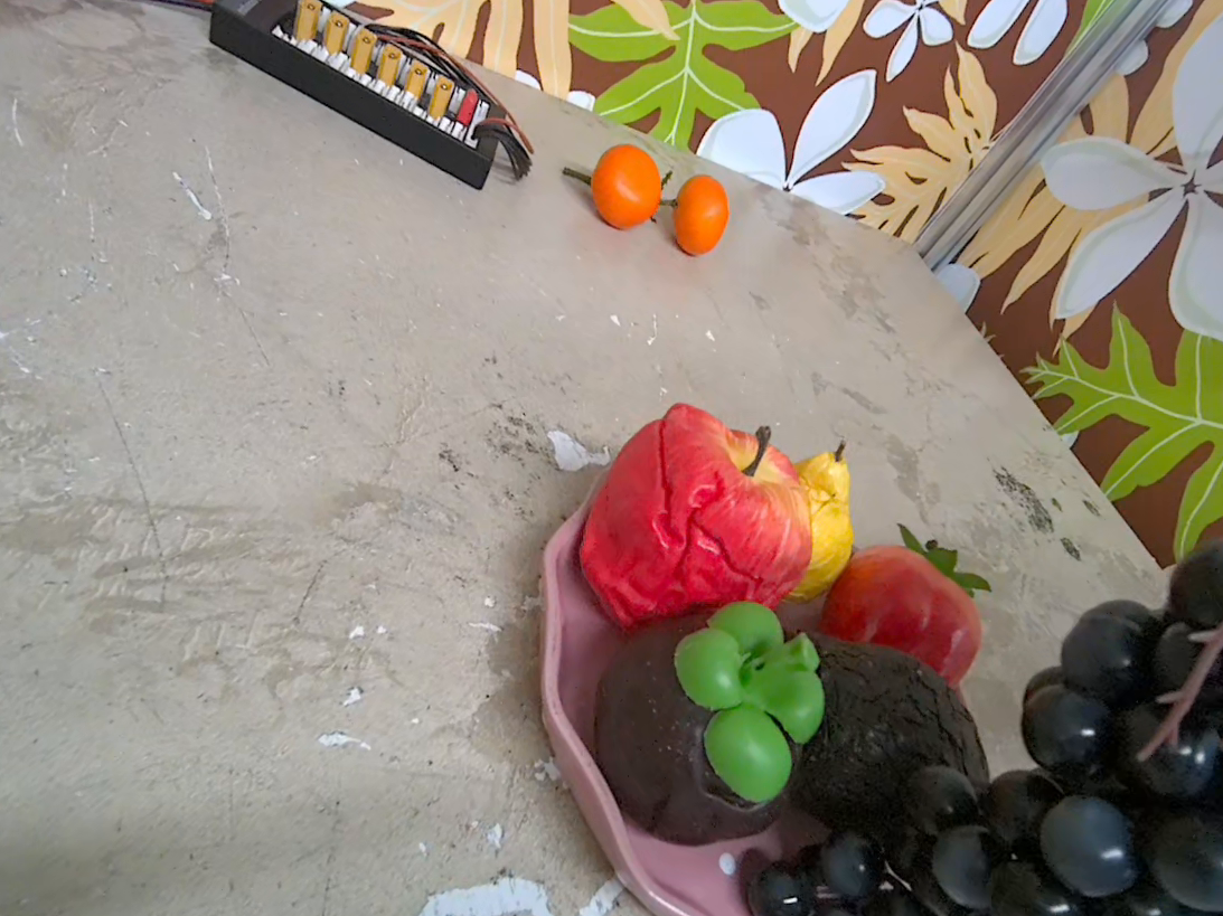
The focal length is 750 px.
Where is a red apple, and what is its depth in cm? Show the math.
Position in the image: (696, 534)
Opposite edges: (586, 526), (803, 492)
Size in pixels = sqrt((803 - 586)**2 + (526 - 492)**2) = 220 px
Physical size ~ 7.0 cm
Depth = focal length * physical size / size in pixels = 750 * 7.0 / 220 = 23.9 cm
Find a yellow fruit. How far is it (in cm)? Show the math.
Position in the image: (830, 473)
Opposite edges: (818, 596), (829, 453)
Size in pixels = sqrt((829 - 818)**2 + (596 - 453)**2) = 143 px
Physical size ~ 5.2 cm
Depth = focal length * physical size / size in pixels = 750 * 5.2 / 143 = 27.3 cm
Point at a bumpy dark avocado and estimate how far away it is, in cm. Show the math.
Position in the image: (897, 725)
Opposite edges: (880, 837), (908, 654)
Size in pixels = sqrt((908 - 880)**2 + (837 - 654)**2) = 185 px
Physical size ~ 5.4 cm
Depth = focal length * physical size / size in pixels = 750 * 5.4 / 185 = 21.9 cm
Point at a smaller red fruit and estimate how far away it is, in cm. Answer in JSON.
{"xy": [897, 598], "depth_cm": 28.6}
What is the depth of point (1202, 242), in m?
0.66
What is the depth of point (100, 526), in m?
0.20
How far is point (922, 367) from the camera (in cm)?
60.0
